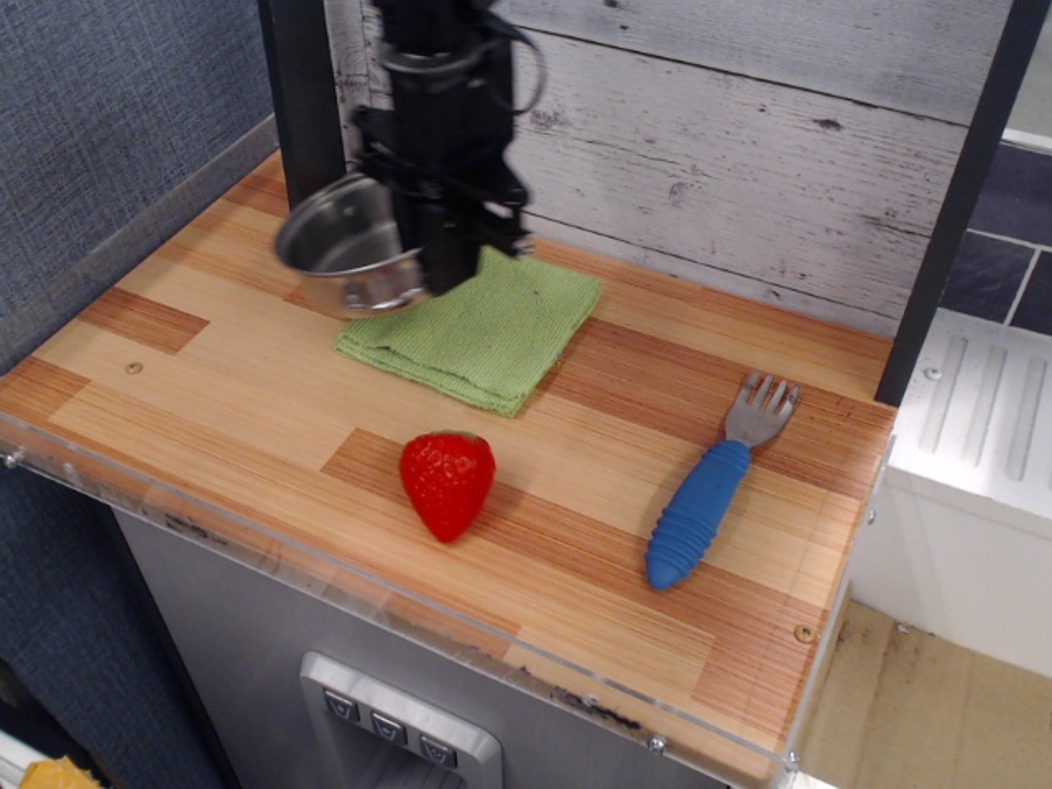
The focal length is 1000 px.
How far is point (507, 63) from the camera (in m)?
0.403
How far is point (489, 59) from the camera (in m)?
0.395
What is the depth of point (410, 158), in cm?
41.2
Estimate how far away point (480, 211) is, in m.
0.417
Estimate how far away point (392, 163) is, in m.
0.444
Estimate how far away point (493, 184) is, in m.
0.398
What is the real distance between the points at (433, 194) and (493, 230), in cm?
3.7
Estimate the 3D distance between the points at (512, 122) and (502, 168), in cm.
2.8
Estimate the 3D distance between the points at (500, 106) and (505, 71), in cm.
1.4
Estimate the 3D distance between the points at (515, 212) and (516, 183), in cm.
1.2
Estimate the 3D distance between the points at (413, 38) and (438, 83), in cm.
1.8
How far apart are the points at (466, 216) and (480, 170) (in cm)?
2.1
